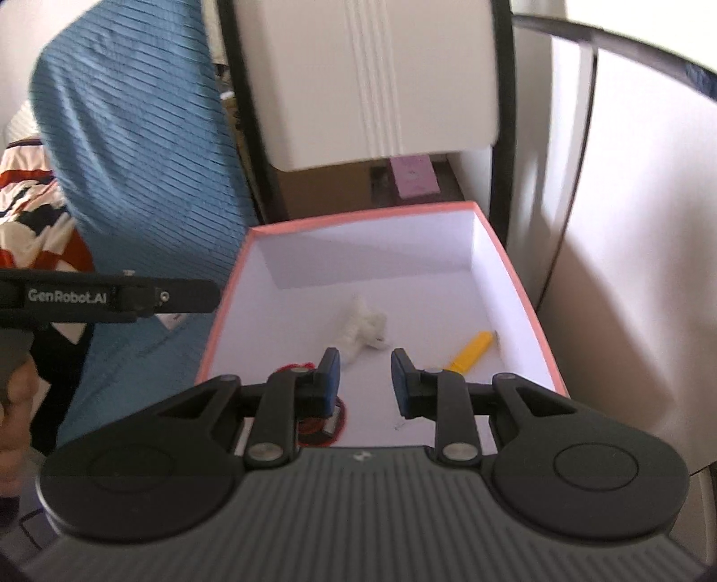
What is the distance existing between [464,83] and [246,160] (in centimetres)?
29.4

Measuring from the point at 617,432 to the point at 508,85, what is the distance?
1.457ft

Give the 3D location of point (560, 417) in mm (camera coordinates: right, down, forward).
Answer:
(44, 31, 61)

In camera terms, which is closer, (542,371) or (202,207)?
(542,371)

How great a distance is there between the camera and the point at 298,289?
464 mm

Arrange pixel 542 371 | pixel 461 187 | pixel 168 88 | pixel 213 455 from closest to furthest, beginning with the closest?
pixel 213 455
pixel 542 371
pixel 168 88
pixel 461 187

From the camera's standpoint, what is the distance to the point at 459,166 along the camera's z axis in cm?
109.2

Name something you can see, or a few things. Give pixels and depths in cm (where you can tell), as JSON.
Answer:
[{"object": "yellow-handled screwdriver", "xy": [470, 351], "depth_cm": 35.0}, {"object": "pink-rimmed white box", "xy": [512, 279]}, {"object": "blue ribbed bedspread", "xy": [134, 156], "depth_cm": 35.8}]

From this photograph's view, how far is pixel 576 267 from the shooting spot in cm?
42.9

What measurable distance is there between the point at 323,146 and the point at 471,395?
0.367m

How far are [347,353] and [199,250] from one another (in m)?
0.278

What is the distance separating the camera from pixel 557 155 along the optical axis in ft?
1.356

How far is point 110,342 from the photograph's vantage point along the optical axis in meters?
0.459

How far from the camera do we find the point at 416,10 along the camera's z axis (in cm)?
28.4

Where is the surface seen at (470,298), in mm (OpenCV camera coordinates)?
(140, 21, 422)

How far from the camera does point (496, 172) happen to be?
1.461ft

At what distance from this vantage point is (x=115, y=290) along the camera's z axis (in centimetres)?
13.5

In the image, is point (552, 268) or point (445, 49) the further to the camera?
point (552, 268)
